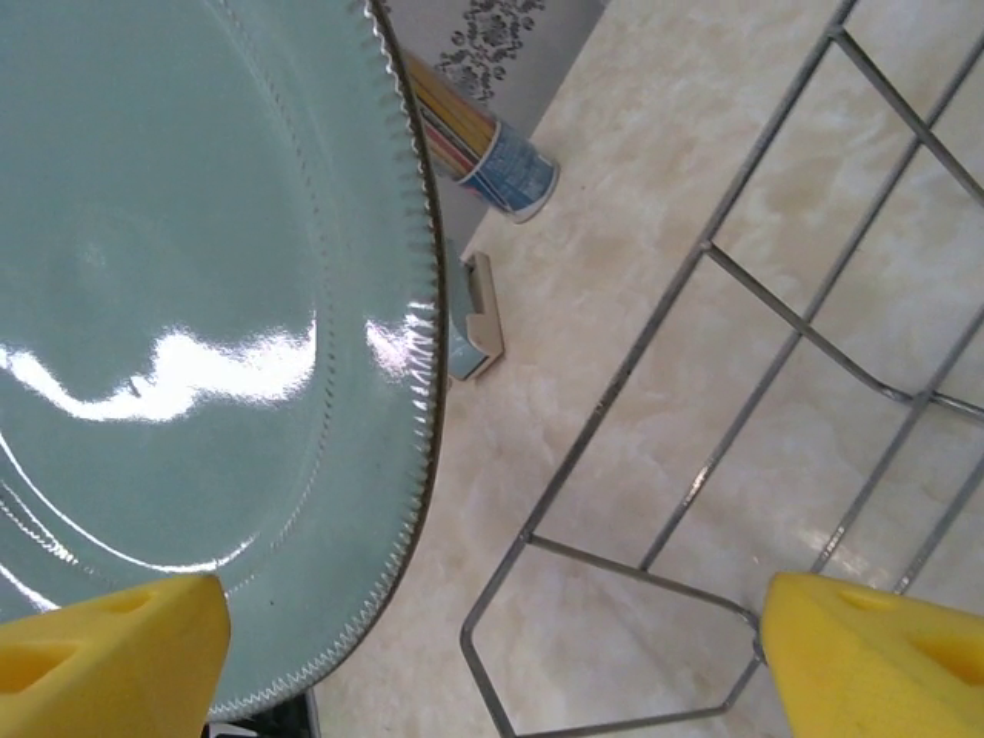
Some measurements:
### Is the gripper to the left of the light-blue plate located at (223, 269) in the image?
nope

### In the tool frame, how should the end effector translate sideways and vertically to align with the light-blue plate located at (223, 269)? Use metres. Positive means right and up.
-0.06, 0.04

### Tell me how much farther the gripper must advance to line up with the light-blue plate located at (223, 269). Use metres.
0.06

